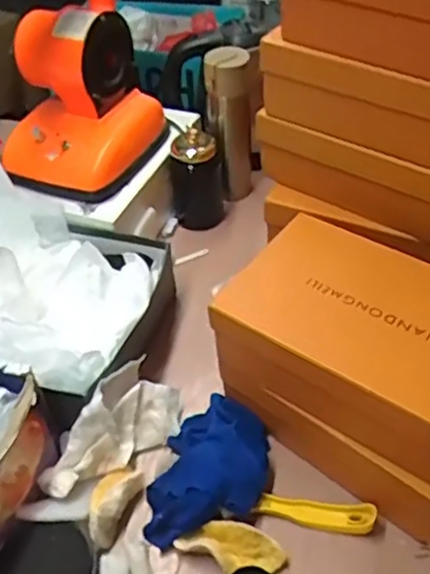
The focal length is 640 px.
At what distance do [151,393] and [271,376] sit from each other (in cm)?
15.6

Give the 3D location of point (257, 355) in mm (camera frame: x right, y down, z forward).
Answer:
(42, 67, 639)

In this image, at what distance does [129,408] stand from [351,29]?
0.450 meters

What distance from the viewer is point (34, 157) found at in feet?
2.863

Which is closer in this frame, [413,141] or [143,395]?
[413,141]

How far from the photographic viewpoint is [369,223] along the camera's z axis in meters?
0.711

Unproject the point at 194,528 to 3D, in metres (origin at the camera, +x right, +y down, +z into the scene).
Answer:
(-0.021, 0.243, 0.657)

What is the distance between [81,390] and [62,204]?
29.3cm

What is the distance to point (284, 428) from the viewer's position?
696 millimetres

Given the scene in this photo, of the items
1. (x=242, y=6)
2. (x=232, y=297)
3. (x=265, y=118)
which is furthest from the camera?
(x=242, y=6)

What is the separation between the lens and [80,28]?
80.1 cm

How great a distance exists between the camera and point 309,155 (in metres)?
0.701

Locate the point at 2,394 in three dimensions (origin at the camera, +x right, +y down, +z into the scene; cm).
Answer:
(-20.6, 10.4, 62.9)

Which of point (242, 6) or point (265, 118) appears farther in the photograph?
point (242, 6)

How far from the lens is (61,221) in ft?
2.819

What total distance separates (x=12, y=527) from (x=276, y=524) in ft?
0.858

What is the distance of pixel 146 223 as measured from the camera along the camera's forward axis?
0.929 metres

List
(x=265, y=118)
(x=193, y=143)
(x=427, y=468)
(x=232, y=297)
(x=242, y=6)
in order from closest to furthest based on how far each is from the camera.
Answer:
(x=427, y=468) → (x=232, y=297) → (x=265, y=118) → (x=193, y=143) → (x=242, y=6)

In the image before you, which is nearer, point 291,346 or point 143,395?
point 291,346

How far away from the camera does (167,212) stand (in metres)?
0.957

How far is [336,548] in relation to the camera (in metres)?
0.642

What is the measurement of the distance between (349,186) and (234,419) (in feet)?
0.935

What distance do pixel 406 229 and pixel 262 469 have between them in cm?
29.3
